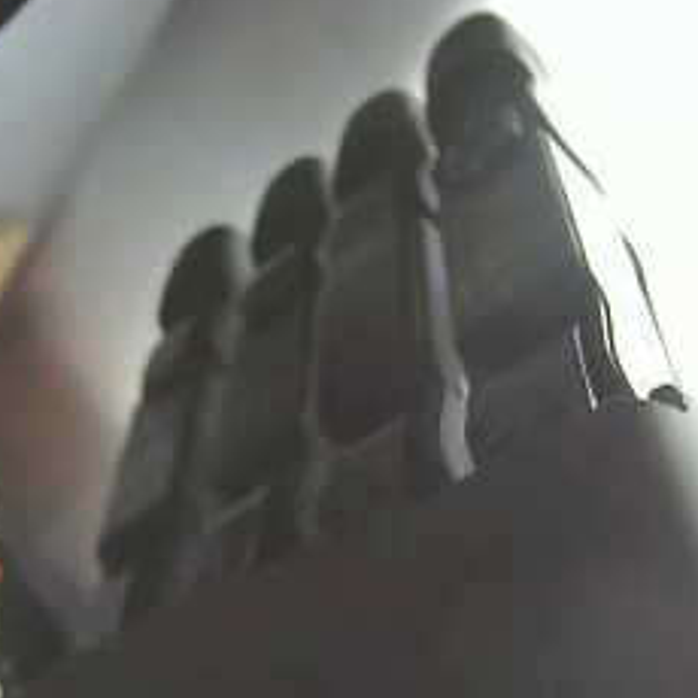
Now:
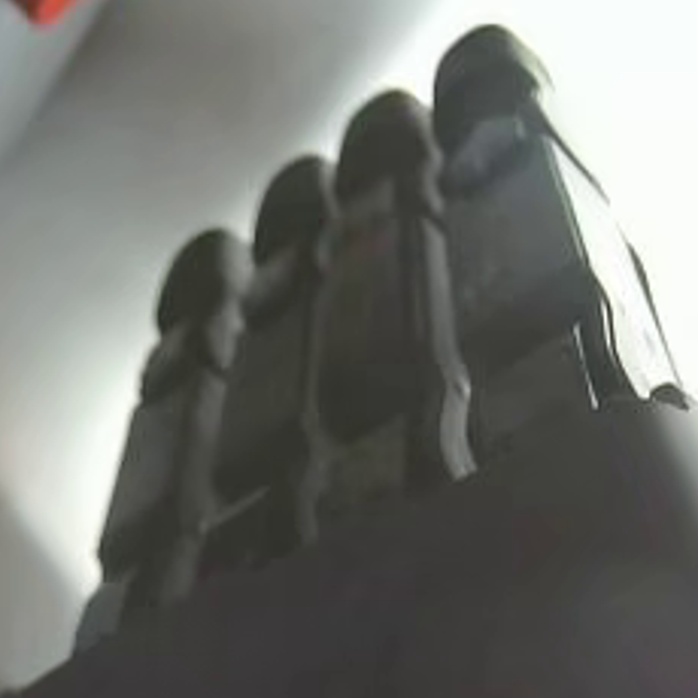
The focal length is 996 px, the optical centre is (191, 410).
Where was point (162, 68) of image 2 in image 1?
out of view
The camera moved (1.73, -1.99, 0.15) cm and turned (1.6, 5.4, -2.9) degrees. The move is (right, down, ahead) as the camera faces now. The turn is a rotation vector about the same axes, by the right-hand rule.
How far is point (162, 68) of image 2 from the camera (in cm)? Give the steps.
In image 1: out of view, so can't triangulate
Depth by eye ≈ 43.0 cm
